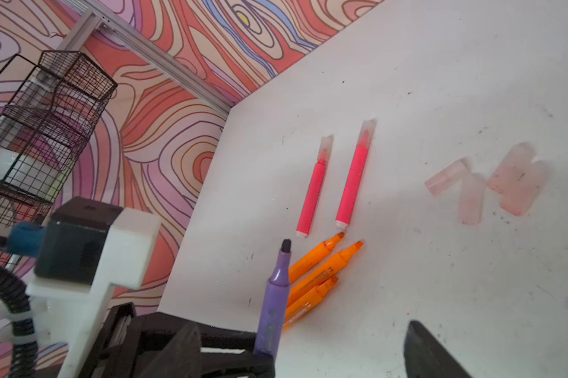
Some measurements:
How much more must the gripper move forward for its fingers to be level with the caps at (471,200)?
14.6 cm
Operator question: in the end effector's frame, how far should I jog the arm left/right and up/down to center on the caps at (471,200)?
right: 15.1 cm, down: 4.3 cm
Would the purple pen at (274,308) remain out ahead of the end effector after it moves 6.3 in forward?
no
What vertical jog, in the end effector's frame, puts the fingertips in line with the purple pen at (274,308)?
down: 6.5 cm
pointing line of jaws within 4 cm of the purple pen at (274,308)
no
